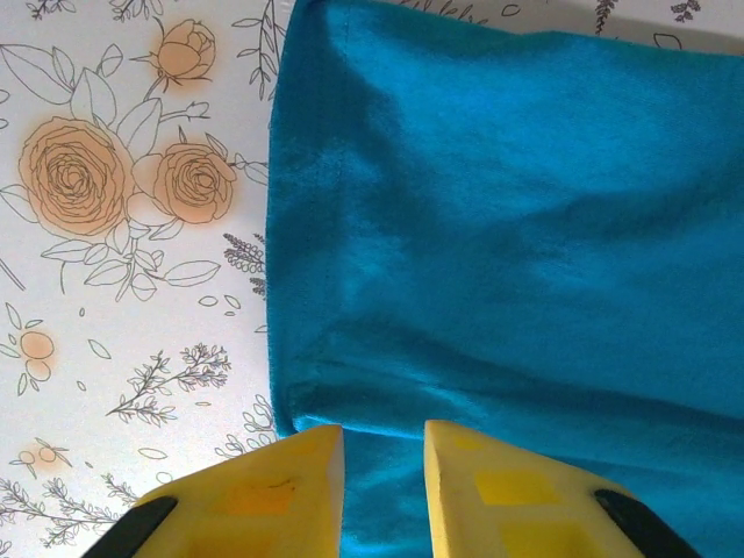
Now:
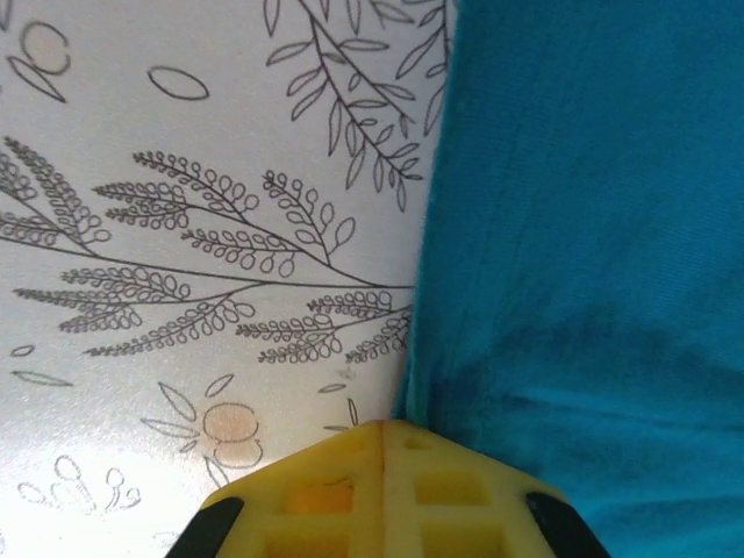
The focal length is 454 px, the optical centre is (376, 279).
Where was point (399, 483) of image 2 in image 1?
on the gripper
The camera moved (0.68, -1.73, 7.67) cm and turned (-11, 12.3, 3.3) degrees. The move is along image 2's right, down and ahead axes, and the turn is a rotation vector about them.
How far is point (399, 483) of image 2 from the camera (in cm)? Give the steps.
Match in image 1: it moves with the camera, so can't triangulate
Depth ≈ 6.7 cm
